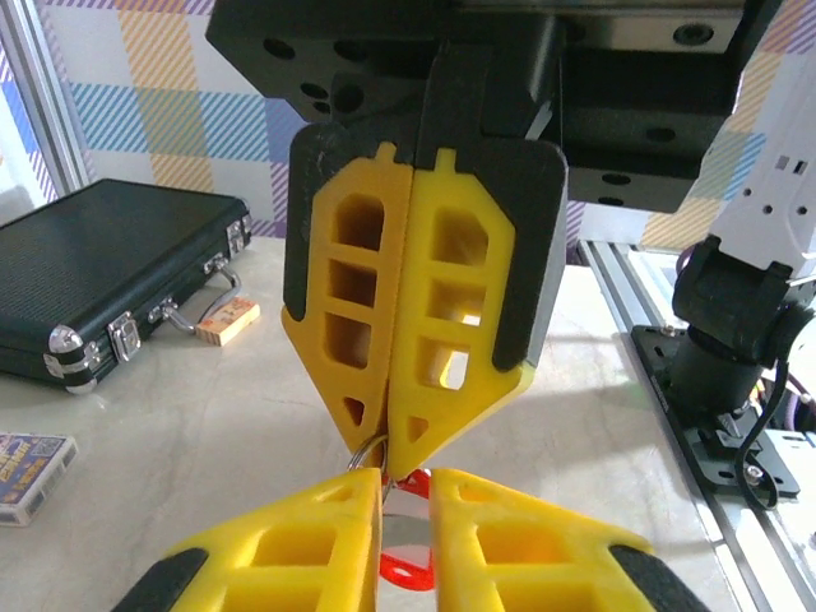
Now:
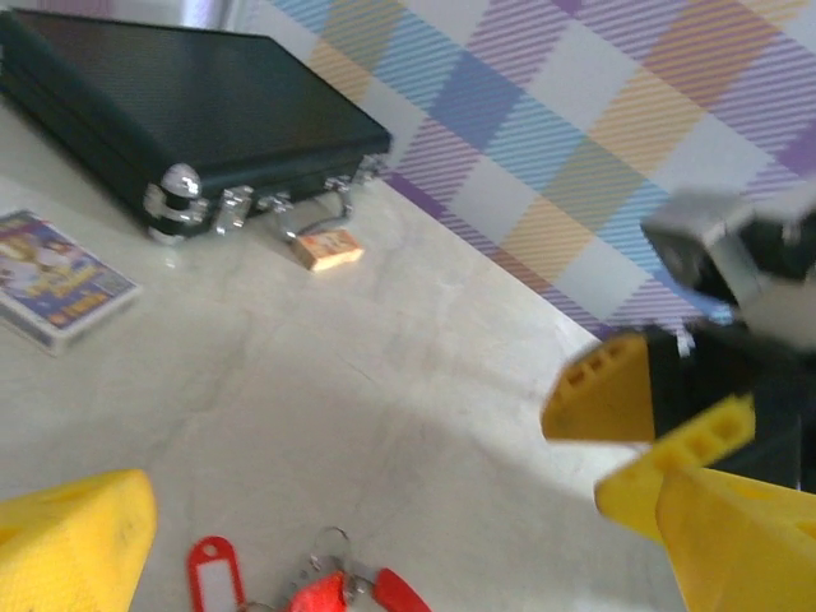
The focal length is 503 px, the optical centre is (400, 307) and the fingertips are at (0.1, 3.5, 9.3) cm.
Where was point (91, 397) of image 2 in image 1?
[67, 539]
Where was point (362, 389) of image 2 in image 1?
[297, 414]
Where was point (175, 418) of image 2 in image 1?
[143, 519]
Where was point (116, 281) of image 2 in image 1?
[50, 443]
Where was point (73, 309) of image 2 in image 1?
[21, 483]
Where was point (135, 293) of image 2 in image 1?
[69, 444]
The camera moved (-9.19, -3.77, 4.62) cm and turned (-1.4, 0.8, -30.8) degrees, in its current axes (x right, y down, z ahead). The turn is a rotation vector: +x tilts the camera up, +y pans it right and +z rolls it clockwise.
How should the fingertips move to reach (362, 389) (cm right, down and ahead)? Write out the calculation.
Match in image 1: (297, 414)
Lens distortion: small
With the camera's turn undone = (297, 414) rotated by (1.4, -0.8, 30.8) degrees = (253, 333)
Disparity in x = 253 - 362 = -109 px
Pixels from centre = 253 - 400 = -147 px
Depth = (focal length * move right - pixels from centre * move ahead) / disparity = (503 * (-9.19) - (-147) * 4.62) / (-109) = (-4622.57 - (-679.14)) / (-109) = -3943.43 / (-109) = 36.2 cm
Right of the camera = (x - centre x) * depth / focal length = (362 - 400) * 36.2 / 503 = -2.7 cm
Down from the camera = (y - centre y) * depth / focal length = (389 - 307) * 36.2 / 503 = 5.9 cm
From the fingertips = (right, down, depth) - fingertips = (-2.7, 5.9, 36.2) - (0.1, 3.5, 9.3) = (-2.8, 2.4, 26.9) cm
Would closing now pinch that exact spot? no
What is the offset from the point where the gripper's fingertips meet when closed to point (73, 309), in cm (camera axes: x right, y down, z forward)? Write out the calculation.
Match in image 1: (21, 483)
Lens distortion: small
With the camera's turn undone = (21, 483) rotated by (1.4, -0.8, 30.8) degrees = (-23, 250)
Disparity in x = -23 - 73 = -96 px
Pixels from centre = -23 - 400 = -423 px
Depth = (focal length * move right - pixels from centre * move ahead) / disparity = (503 * (-9.19) - (-423) * 4.62) / (-96) = (-4622.57 - (-1954.26)) / (-96) = -2668.31 / (-96) = 27.8 cm
Right of the camera ≈ -18.3 cm
Down from the camera ≈ 0.1 cm
From the fingertips = (right, down, depth) - fingertips = (-18.3, 0.1, 27.8) - (0.1, 3.5, 9.3) = (-18.4, -3.4, 18.5) cm
Would closing now pinch that exact spot? no
